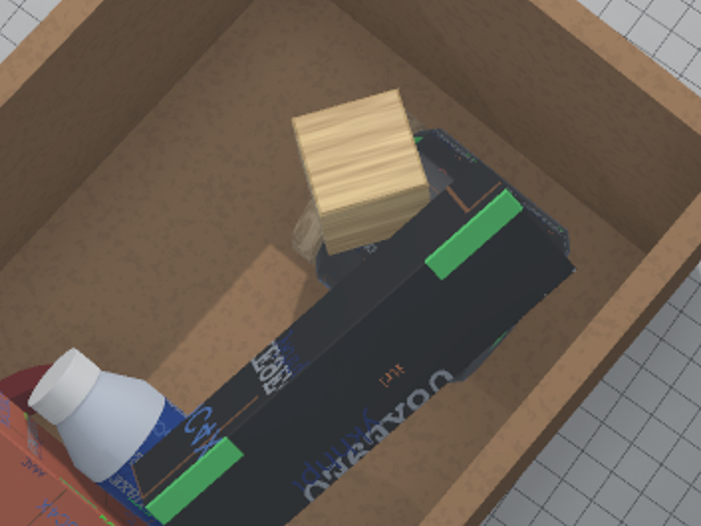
Input: The box at (350,370) is how far from the camera? Report lengths in centimetres. Round it. Return JSON.
Output: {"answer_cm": 84}
Input: Camera distance of pixel (674,124)? Report lengths in centimetres. Round it. Return JSON.
Output: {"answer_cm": 88}
Input: what is distance of the cube at (362,169) to the camera
Report lengths in centimetres. Round it. Return JSON.
Output: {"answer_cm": 89}
Input: Taking depth into account, what's the distance between pixel (400,54) and the box at (350,370)? Report lengths in centimetres. Round it. Return JSON.
Output: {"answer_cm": 25}
Input: What's the distance from my viewpoint to pixel (614,171)? Report lengths in centimetres. Round it. Return JSON.
Output: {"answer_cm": 97}
Input: What is the depth value of pixel (122,368)? Report lengths in centimetres. Round it. Return JSON.
Output: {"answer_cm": 101}
Input: How much is the distance from the cube at (362,169) to pixel (229,225)? Report lengths in centimetres. Round it. Return JSON.
Output: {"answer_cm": 15}
